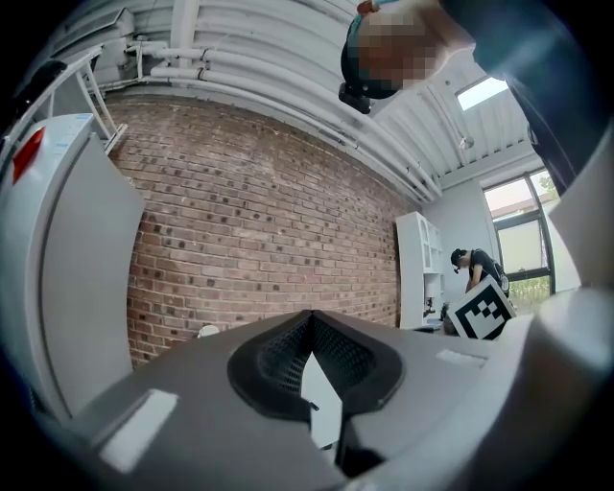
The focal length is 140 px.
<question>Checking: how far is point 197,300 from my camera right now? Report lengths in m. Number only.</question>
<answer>0.586</answer>
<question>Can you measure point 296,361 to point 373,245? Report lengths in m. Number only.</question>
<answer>1.354</answer>
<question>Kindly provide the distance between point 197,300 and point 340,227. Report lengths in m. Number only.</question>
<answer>1.038</answer>
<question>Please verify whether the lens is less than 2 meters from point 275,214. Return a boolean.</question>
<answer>true</answer>
